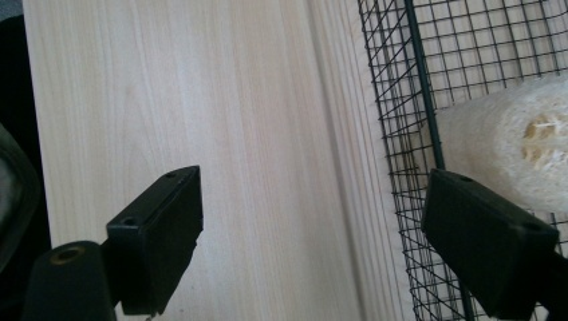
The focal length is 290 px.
point x=125, y=222 / point x=247, y=76 distance (inches)	6.5
point x=418, y=166 camera range (inches)	8.1
measured depth of point x=527, y=122 (inches)	4.9
greater camera distance (point x=125, y=222, point x=194, y=24)	point x=194, y=24
point x=106, y=14 z distance from camera (inches)	8.5
closer to viewer point x=500, y=245 vs point x=247, y=76	point x=500, y=245
